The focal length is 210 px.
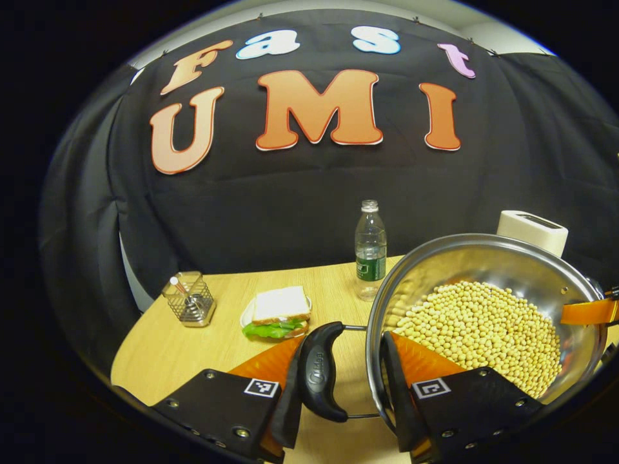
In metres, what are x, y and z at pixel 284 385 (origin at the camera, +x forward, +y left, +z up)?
(0.071, 0.016, -0.081)

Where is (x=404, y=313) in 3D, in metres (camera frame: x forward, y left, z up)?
(0.158, -0.083, -0.085)

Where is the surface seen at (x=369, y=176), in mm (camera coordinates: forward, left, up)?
(519, -158, 170)

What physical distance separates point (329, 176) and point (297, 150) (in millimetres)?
115

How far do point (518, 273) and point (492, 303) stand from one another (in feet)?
0.179

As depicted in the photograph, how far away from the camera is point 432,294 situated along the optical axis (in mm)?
172

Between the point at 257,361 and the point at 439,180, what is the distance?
639 mm

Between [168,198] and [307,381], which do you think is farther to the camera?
[168,198]

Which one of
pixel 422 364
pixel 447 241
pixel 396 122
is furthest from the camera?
pixel 396 122

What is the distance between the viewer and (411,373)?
70 millimetres

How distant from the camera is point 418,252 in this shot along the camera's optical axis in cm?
15.9

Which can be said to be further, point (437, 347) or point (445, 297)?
point (445, 297)

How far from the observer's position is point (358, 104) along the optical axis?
413mm

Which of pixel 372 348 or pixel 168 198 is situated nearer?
pixel 372 348

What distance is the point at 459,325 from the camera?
0.441 feet

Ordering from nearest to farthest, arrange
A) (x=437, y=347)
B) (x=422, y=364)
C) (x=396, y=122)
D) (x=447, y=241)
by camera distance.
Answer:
(x=422, y=364) < (x=437, y=347) < (x=447, y=241) < (x=396, y=122)

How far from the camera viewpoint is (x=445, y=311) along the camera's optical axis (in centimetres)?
15.3

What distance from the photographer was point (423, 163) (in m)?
0.484

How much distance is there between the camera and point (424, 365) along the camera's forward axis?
7.3 cm

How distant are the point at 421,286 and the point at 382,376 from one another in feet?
0.380

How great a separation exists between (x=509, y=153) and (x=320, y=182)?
27.75 inches

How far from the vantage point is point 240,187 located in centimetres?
53.3

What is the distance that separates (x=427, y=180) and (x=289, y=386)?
0.617 metres
